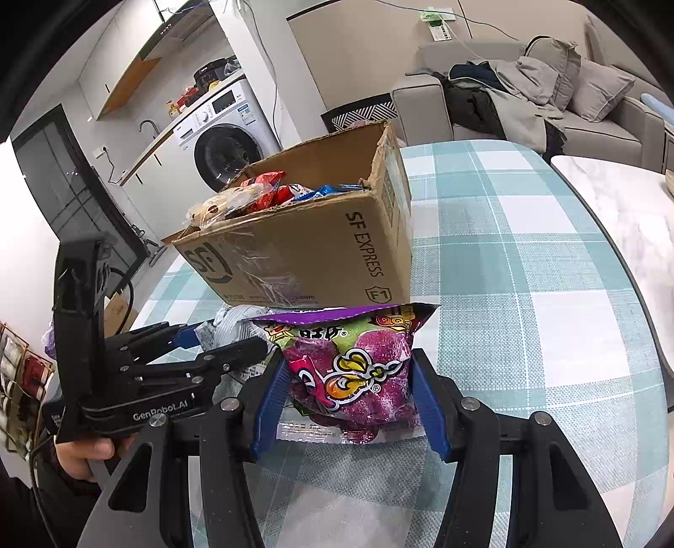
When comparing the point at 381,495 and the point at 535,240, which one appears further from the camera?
the point at 535,240

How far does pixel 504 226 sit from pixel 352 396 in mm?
216

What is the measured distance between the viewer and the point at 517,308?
15.9cm

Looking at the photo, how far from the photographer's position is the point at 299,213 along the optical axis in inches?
5.58

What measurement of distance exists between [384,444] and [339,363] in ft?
0.23

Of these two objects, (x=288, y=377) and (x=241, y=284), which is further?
(x=241, y=284)

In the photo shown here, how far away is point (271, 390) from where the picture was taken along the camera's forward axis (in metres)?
0.08

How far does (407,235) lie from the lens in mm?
209

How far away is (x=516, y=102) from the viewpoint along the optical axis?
24.71 inches

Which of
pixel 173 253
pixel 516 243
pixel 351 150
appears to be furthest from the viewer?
pixel 173 253

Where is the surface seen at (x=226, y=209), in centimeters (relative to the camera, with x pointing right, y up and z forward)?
(-9.9, 6.5, 18.4)

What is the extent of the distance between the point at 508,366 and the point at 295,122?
141.4 centimetres

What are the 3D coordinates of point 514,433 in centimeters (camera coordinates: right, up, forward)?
(5.3, -4.6, 6.1)

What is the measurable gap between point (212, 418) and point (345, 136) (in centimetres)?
27.0

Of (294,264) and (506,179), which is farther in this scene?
(506,179)

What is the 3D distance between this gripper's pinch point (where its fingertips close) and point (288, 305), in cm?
11.9

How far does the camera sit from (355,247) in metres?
0.15

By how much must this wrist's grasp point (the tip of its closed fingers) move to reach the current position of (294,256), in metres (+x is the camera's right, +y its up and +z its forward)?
(-0.039, 0.060, 0.043)

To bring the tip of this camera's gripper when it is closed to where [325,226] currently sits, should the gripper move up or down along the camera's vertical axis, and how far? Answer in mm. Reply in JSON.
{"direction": "up", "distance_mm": 74}

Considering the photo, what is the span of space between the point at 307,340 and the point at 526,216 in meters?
0.25

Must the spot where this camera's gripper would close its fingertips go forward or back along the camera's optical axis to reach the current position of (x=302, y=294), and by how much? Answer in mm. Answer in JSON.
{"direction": "forward", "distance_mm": 80}

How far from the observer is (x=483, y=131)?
2.369ft

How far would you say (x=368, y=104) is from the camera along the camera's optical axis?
136.8cm

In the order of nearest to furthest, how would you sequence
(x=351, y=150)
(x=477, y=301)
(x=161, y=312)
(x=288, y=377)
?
(x=288, y=377) → (x=477, y=301) → (x=351, y=150) → (x=161, y=312)

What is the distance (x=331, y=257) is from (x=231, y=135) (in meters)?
1.41

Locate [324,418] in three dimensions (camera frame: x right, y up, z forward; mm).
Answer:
(-13, -65, 119)

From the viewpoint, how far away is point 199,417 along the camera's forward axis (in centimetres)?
6.9
